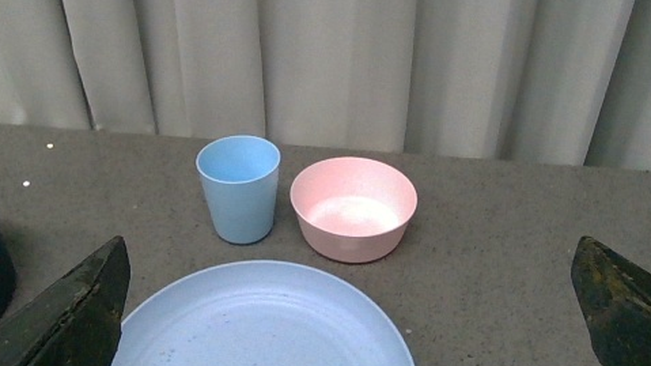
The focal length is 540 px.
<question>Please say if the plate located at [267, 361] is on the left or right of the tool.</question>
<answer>left</answer>
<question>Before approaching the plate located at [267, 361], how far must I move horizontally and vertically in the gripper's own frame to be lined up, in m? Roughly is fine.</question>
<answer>left by 0.03 m / down by 0.28 m</answer>
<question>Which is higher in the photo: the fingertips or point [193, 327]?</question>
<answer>the fingertips</answer>
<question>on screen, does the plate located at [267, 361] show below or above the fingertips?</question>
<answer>below</answer>
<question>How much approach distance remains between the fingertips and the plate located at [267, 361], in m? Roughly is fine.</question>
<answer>~0.18 m</answer>
